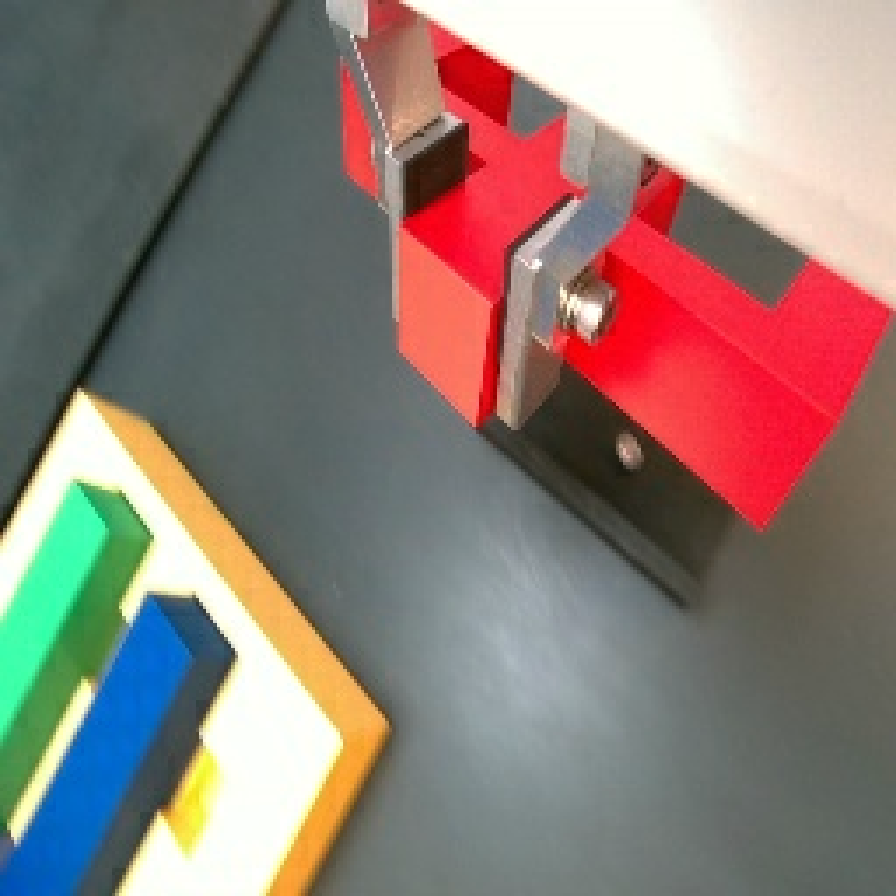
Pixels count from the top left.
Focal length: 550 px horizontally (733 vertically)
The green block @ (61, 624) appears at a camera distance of 26.1 centimeters.
